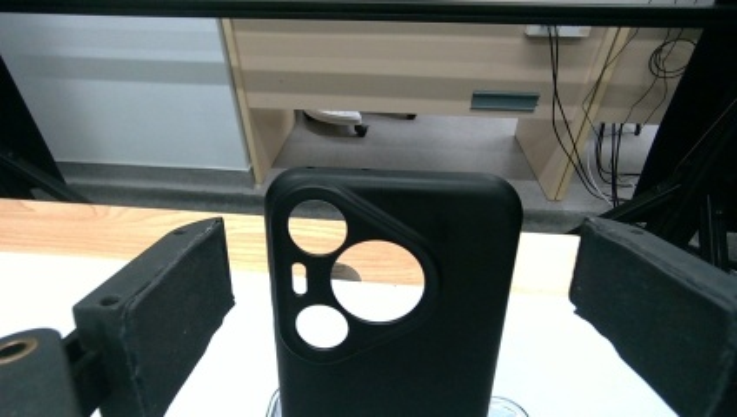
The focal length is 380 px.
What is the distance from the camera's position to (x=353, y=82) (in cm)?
126.9

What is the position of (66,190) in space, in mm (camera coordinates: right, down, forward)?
(-1027, -61, 1281)

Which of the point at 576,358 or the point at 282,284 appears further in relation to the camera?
the point at 576,358

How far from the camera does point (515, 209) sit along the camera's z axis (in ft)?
0.357

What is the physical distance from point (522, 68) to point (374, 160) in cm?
73.5

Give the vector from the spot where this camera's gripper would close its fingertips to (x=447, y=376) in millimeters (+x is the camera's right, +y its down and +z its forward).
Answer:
(18, 51, 16)

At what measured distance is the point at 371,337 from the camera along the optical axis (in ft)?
0.407

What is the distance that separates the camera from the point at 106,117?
1.396 metres

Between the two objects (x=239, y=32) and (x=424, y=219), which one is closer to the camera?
(x=424, y=219)

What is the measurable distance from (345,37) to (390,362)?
121.2 cm

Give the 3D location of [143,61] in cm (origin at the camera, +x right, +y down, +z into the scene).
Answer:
(-75.4, -49.4, 126.2)

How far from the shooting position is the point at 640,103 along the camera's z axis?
1.200 metres

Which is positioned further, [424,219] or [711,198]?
[711,198]

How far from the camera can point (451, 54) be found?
1.181 meters

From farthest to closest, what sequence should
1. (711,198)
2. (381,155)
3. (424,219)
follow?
(381,155)
(711,198)
(424,219)

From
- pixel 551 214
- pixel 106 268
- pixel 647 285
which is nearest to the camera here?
pixel 647 285

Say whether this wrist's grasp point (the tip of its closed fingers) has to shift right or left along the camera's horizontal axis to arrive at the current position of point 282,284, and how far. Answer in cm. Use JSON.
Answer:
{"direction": "left", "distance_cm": 3.6}

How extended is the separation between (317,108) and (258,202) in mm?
428

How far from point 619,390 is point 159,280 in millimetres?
266

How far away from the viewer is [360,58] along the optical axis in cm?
121.9

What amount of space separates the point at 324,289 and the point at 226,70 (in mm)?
1322

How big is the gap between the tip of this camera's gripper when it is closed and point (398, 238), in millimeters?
3

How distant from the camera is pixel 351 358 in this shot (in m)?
0.127

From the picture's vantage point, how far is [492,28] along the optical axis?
1121 millimetres

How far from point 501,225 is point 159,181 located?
1708 mm

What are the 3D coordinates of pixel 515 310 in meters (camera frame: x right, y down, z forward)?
(0.107, 0.074, 0.273)

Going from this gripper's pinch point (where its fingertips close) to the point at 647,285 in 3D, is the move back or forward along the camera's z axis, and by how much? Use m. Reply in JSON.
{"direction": "back", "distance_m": 0.039}
